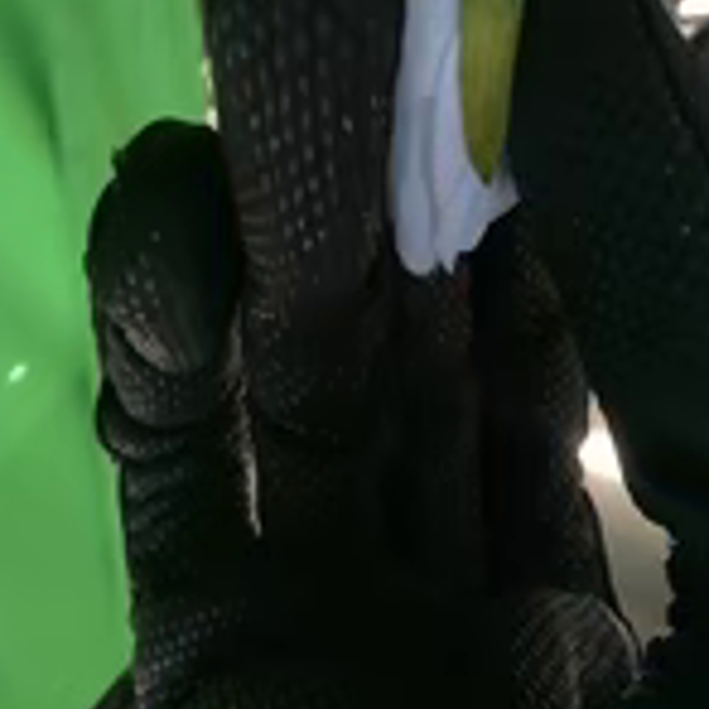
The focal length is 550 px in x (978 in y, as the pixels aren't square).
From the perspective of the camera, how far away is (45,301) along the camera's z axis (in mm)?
1232

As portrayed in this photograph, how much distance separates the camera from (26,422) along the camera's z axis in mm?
1217

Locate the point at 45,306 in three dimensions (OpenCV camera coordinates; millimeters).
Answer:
(-698, -62, 1233)

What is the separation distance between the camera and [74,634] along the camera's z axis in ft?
4.523

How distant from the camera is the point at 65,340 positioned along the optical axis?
4.203ft

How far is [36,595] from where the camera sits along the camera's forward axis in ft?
4.201

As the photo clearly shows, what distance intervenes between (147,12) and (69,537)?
756 millimetres

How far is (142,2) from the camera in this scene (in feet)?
4.396

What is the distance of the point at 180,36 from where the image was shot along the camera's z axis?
145.1 centimetres

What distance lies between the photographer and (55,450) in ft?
4.224

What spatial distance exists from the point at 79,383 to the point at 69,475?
0.125 m

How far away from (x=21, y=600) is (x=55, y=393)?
0.268 metres

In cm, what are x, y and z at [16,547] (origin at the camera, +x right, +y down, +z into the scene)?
(-74.8, 23.9, 122.9)

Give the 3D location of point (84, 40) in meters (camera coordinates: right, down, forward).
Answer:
(-0.620, -0.405, 1.226)

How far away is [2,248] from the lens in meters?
1.141
